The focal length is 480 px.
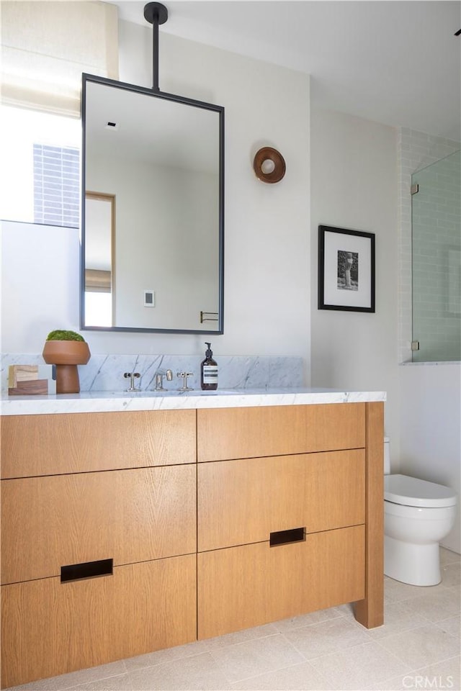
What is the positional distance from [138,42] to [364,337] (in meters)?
1.99

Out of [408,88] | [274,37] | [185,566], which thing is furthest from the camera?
[408,88]

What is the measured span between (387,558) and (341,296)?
4.77 feet

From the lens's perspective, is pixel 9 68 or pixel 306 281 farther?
pixel 306 281

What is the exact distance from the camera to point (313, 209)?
9.37 ft

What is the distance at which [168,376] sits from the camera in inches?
80.3

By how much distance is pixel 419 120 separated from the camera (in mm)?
3066

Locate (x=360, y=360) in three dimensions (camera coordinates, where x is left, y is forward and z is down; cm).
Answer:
(-81, 298, 9)

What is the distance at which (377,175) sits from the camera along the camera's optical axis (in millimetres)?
3092

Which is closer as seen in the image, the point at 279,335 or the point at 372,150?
the point at 279,335

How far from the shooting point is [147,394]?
1.69 metres

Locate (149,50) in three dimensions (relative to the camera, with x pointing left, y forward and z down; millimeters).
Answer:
(362, 2145, -1317)

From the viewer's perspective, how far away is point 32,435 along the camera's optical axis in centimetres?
136

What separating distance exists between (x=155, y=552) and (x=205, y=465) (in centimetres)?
30

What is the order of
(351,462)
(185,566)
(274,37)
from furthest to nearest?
(274,37), (351,462), (185,566)

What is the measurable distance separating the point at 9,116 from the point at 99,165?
1.26ft

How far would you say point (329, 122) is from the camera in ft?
9.55

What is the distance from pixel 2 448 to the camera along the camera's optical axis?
1324mm

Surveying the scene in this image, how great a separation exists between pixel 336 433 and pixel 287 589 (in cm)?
57

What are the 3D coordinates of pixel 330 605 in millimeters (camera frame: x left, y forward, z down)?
(-365, 1759, 954)

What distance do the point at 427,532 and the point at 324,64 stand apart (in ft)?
7.61

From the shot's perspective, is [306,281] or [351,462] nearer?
[351,462]

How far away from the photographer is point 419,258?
312 centimetres
